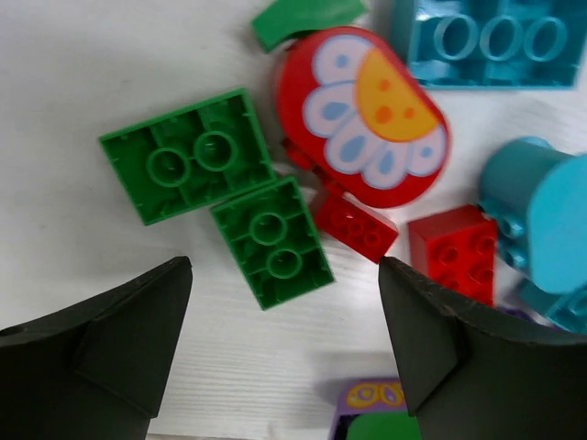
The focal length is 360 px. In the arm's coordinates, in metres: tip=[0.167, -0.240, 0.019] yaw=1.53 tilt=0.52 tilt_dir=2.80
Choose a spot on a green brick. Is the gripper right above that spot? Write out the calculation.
Green brick: pixel (196, 156)
Spot straight below the gripper: (281, 264)
Error right in the image ≈ -0.028 m
Error up in the image ≈ 0.049 m
Image right, in the arm's axes = (cos(yaw), sin(yaw)) = (cos(1.53), sin(1.53)) = (0.041, 0.999)
Image up, in the arm's axes = (-sin(yaw), cos(yaw)) = (-0.999, 0.041)
Move = error right × image right + error up × image up = -0.028 × (0.041, 0.999) + 0.049 × (-0.999, 0.041) = (-0.050, -0.026) m
Goal = tip + move = (0.167, -0.240) + (-0.050, -0.026) = (0.117, -0.266) m
Distance to move = √((-0.050)² + (-0.026)²) = 0.056 m
Lined up (within 0.02 m)? 0.056 ≥ 0.02, so no
